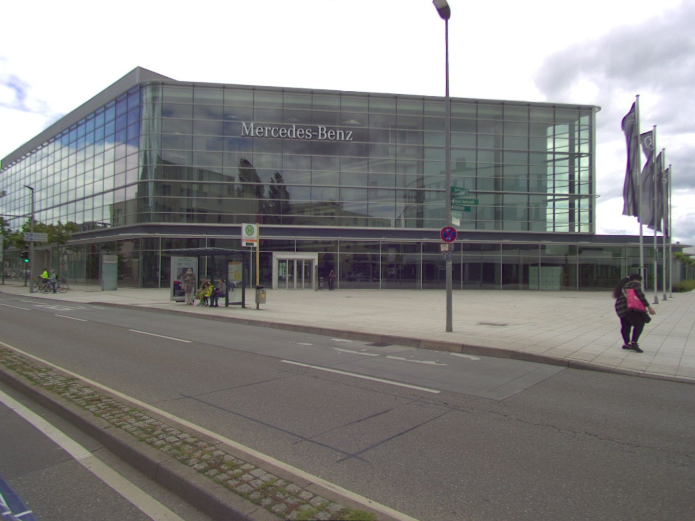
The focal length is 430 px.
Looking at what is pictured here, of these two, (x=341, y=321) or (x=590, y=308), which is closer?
(x=341, y=321)

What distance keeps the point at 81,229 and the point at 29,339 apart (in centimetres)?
4073

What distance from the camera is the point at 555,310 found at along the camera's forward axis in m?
15.3

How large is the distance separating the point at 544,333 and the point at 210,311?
409 inches

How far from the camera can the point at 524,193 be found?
57.0 metres

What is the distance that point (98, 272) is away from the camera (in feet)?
131

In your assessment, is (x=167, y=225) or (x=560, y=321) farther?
(x=167, y=225)

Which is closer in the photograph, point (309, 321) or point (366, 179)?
point (309, 321)

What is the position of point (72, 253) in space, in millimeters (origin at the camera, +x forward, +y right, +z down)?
(44615, -28995, -699)

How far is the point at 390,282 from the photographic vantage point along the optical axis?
3693 centimetres

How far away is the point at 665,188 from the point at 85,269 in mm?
48207

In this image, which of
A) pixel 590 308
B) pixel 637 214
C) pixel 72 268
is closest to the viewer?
pixel 590 308

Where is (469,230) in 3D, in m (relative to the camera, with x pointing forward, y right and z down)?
(37.99, 10.52, -2.50)

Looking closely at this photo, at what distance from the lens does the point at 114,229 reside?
1336 inches

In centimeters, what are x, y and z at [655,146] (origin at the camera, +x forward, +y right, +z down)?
(2306, 1594, -578)

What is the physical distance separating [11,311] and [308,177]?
24683mm

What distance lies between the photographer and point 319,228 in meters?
36.1

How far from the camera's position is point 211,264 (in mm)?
20590

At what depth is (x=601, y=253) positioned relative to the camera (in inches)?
2366

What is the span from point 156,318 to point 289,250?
22.9 m

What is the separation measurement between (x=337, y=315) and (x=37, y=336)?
722cm

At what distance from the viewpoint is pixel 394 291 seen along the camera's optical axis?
26.7 metres

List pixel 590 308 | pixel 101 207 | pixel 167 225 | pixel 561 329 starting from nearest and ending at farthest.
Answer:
pixel 561 329 < pixel 590 308 < pixel 167 225 < pixel 101 207
